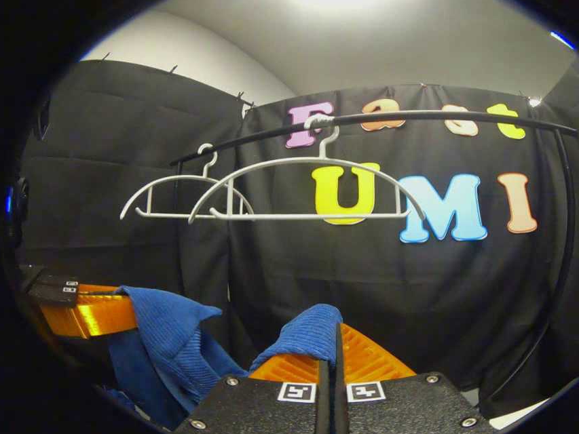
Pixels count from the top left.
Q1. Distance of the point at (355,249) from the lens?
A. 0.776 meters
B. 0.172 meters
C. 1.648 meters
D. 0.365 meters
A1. A.

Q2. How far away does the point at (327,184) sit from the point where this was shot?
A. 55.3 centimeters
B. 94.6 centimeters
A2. B.

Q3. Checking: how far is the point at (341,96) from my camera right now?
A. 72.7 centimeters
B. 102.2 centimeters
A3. B.

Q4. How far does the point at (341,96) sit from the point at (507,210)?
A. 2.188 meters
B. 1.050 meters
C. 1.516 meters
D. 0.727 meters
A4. B.

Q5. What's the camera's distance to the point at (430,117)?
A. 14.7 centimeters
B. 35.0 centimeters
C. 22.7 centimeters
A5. C.

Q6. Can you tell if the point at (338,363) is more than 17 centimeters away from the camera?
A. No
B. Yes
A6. A.

